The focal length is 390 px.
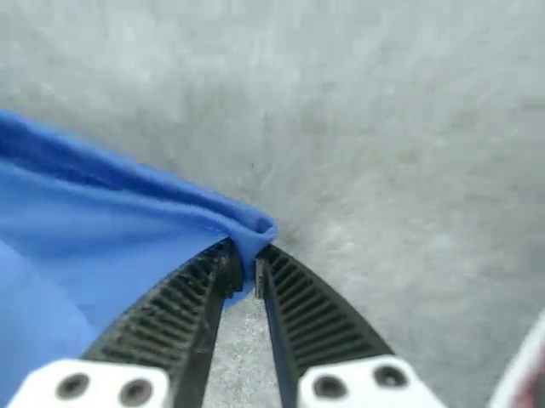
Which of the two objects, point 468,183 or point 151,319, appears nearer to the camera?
point 151,319

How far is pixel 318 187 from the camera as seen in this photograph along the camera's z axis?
18.8 centimetres

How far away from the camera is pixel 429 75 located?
171 mm

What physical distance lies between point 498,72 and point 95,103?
0.603 ft

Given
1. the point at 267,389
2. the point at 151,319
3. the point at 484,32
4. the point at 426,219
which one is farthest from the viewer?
the point at 267,389

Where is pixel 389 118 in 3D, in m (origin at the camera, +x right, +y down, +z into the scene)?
(0.056, -0.037, 0.177)

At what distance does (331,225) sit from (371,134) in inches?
1.89

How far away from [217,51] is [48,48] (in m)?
0.079

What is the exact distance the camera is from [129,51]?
0.178 metres

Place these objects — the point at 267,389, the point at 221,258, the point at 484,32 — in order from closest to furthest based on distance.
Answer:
the point at 221,258
the point at 484,32
the point at 267,389

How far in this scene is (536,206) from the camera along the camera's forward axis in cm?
18.3

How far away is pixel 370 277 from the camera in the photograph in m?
0.198

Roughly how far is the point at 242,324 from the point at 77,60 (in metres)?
0.155

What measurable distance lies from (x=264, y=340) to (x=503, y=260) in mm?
129

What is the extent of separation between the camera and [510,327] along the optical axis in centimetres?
19.9

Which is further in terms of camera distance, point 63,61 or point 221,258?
point 63,61

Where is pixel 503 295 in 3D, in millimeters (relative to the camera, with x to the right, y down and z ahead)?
(119, 48, 195)

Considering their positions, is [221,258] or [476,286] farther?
[476,286]

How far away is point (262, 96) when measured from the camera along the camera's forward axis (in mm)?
179

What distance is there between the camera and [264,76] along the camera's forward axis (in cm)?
17.7

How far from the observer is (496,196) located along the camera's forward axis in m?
0.183

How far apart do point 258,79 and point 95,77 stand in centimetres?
7.7

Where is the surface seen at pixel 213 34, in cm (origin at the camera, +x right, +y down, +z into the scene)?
(-2.4, -7.4, 17.3)
